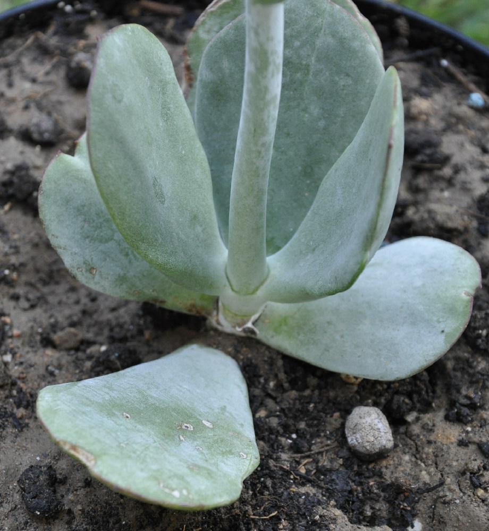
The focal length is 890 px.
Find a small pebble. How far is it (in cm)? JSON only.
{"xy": [369, 433], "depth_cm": 28.8}
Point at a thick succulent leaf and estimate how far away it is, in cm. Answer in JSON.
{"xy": [153, 160], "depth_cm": 25.4}
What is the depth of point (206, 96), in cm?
29.6
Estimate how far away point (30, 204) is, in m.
0.363
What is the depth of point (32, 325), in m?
0.328
